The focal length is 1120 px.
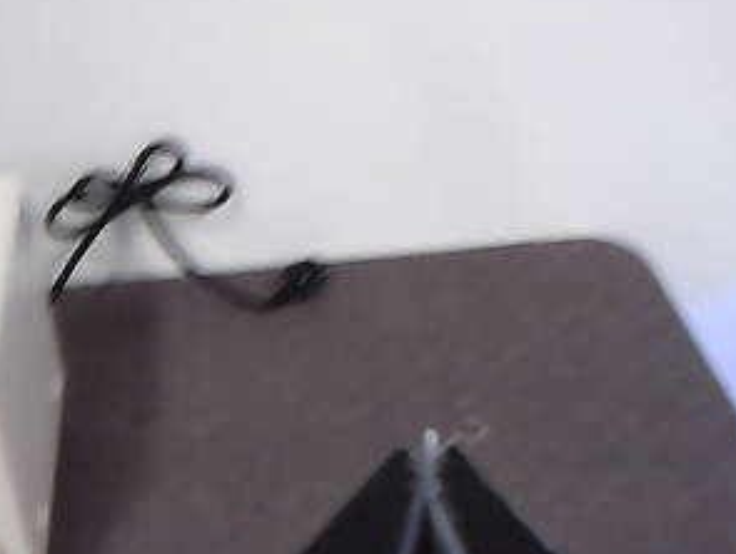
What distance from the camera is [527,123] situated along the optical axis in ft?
3.23

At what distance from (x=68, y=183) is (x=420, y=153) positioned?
298 mm

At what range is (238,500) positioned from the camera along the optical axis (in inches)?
31.24

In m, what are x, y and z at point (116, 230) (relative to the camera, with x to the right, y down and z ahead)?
(-0.216, -0.040, 0.978)

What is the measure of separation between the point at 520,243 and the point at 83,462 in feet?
1.50

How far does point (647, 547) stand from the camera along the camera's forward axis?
759 millimetres

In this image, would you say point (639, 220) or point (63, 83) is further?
point (639, 220)

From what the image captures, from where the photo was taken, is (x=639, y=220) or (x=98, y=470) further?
(x=639, y=220)

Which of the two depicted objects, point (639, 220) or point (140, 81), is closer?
point (140, 81)

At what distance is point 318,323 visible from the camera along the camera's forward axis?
3.146 ft

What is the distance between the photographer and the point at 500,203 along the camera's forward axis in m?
1.03

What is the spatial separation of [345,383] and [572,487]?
0.20m

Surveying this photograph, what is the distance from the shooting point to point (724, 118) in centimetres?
101.3

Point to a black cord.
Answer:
[140, 198]

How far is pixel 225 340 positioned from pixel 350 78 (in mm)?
241

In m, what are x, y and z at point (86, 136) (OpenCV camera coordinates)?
(-0.227, -0.114, 0.923)

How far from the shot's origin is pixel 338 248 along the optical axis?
3.385 ft

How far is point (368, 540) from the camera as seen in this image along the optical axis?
104mm
